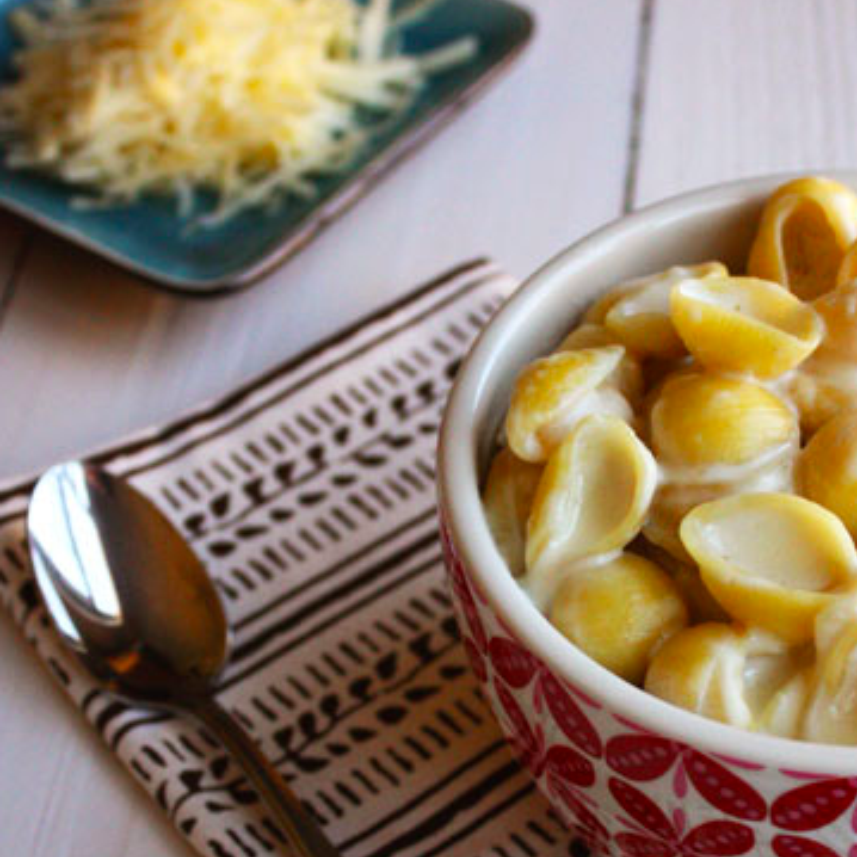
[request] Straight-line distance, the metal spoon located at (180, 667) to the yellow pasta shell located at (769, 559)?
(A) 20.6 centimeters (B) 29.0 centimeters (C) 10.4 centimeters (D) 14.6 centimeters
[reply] D
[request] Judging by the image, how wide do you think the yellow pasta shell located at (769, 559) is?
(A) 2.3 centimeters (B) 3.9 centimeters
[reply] A
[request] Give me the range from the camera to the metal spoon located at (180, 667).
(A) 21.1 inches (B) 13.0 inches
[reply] A
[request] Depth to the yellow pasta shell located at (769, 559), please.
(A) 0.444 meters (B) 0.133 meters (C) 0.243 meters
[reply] A
